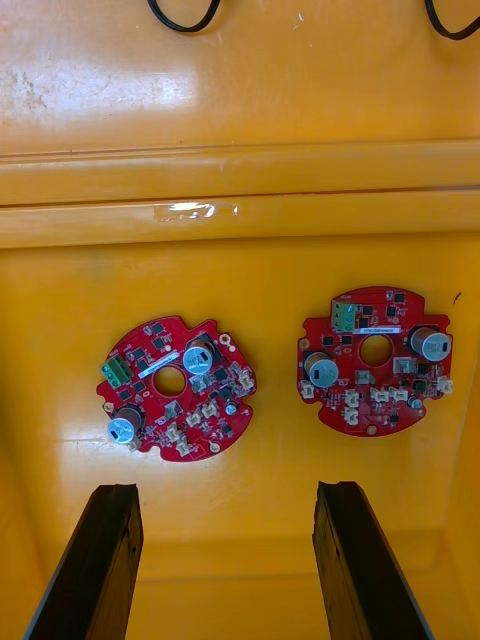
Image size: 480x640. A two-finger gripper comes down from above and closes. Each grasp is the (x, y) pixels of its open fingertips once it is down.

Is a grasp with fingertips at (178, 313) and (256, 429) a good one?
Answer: Yes

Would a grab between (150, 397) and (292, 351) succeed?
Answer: No

